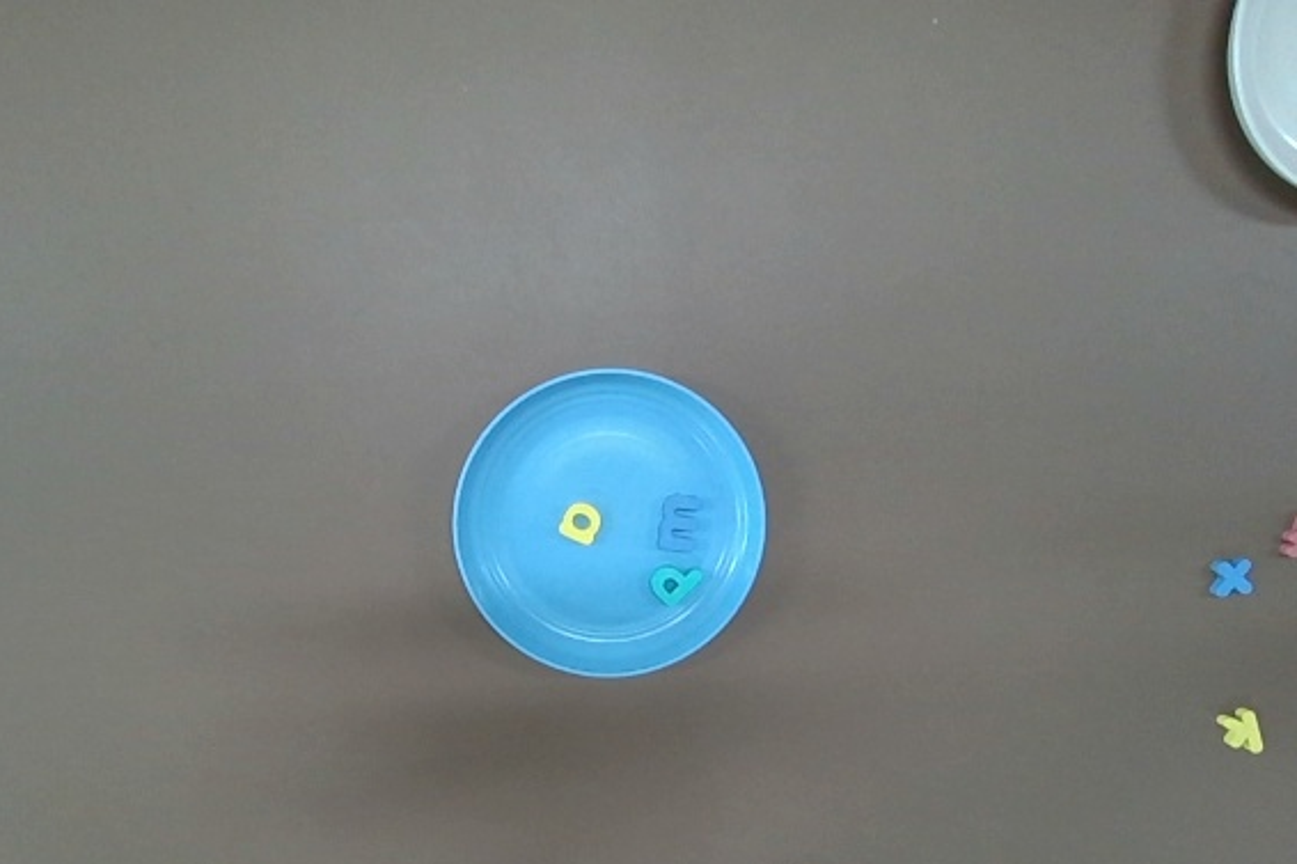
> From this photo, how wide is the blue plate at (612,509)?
0.195m
